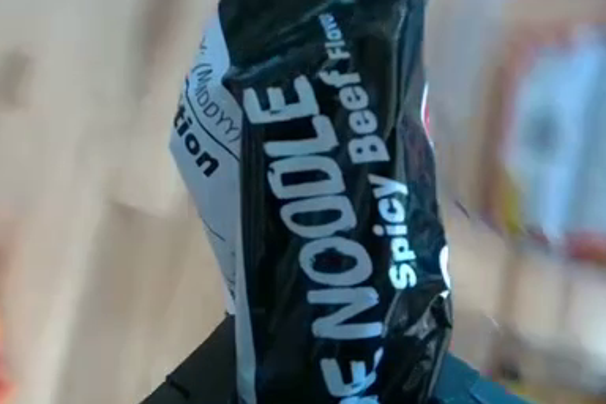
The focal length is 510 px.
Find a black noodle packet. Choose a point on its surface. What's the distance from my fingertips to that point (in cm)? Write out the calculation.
Where the fingertips would meet: pixel (311, 338), depth ≈ 10.9 cm
Black noodle packet: pixel (303, 147), depth ≈ 6.2 cm
Ahead = object depth - fingertip depth = 6.2 - 10.9 = -4.7 cm
Right of the fingertips ≈ -0.5 cm
Down from the fingertips ≈ -3.1 cm
Distance = sqrt(ahead^2 + right^2 + down^2) = sqrt((-4.7)^2 + (-0.5)^2 + (-3.1)^2) = 5.7 cm
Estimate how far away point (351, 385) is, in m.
0.063
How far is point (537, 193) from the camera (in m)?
0.290
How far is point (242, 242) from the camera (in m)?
0.065
